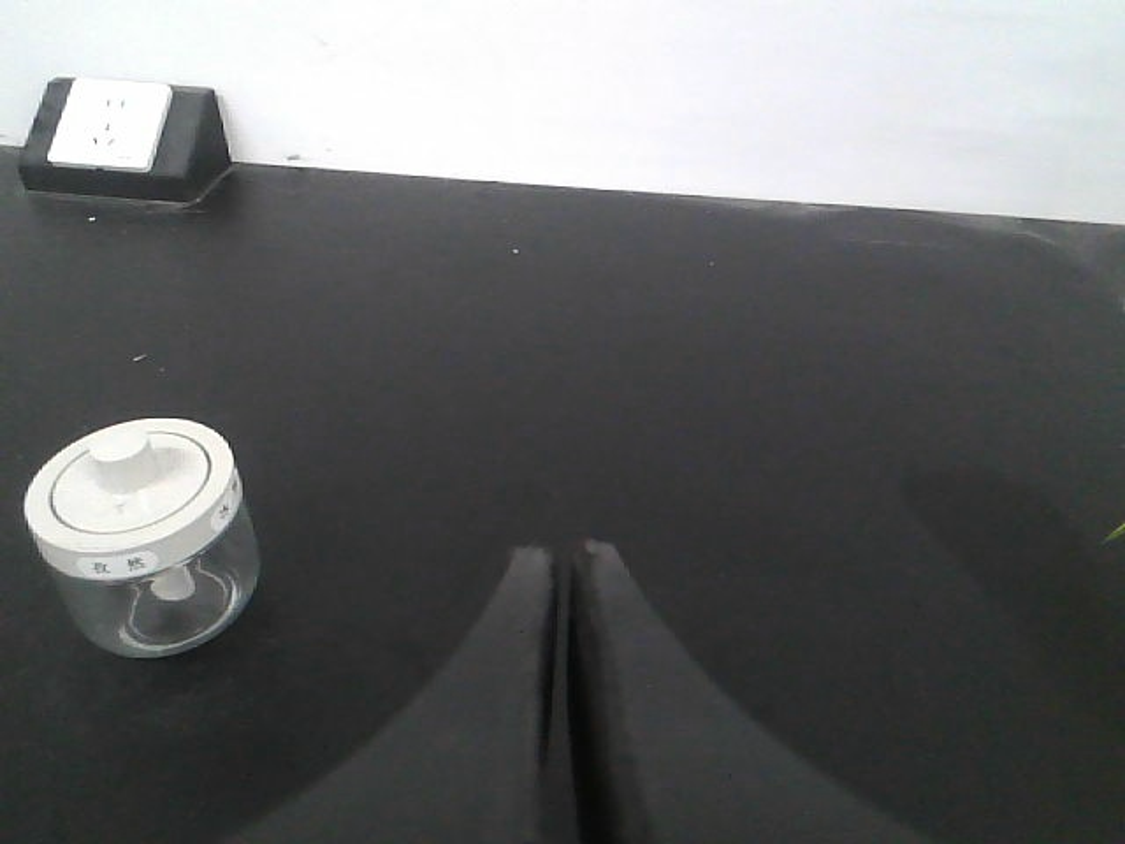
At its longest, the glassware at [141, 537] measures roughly 10 cm.
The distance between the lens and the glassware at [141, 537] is 34 cm.
